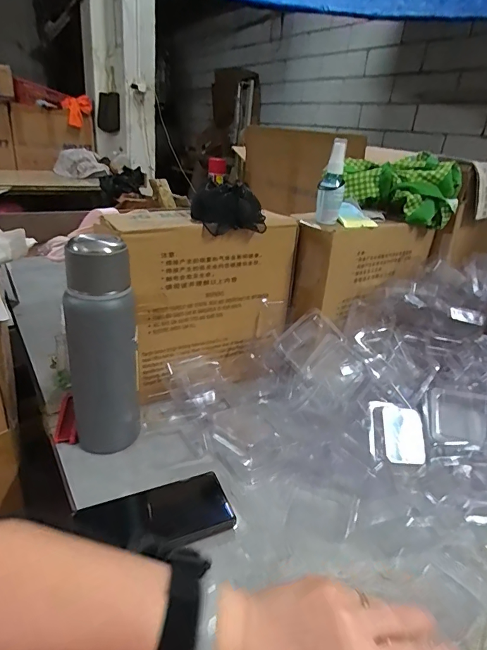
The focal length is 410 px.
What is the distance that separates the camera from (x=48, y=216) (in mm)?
1445

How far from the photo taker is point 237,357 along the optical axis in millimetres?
694

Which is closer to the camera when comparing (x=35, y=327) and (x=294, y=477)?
(x=294, y=477)

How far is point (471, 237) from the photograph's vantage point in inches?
30.69

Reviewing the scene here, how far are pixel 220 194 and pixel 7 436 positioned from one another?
0.454 m

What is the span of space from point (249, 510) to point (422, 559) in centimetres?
19.0

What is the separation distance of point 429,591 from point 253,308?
42.4cm

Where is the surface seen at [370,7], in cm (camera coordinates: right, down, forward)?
(61.4, -152.4, 198.6)

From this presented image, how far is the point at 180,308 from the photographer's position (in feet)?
1.988

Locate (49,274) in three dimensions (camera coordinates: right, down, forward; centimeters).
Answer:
(-58.0, -15.2, 123.5)

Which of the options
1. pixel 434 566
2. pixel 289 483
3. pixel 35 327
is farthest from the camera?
pixel 35 327

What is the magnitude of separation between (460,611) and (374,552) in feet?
0.287

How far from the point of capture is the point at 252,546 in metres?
0.439

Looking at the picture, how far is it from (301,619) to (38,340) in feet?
3.084

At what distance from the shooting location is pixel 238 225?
1.930ft

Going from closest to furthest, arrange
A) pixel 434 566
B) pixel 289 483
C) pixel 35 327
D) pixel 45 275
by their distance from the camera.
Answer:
pixel 434 566
pixel 289 483
pixel 35 327
pixel 45 275

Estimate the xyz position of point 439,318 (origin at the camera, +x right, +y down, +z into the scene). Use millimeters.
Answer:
(339, -11, 712)

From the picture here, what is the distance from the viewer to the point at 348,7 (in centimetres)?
204.4

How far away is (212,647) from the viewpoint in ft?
0.818

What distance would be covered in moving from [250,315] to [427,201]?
356 millimetres

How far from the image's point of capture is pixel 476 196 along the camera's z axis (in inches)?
28.72

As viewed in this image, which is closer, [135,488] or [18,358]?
[135,488]

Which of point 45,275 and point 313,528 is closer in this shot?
point 313,528
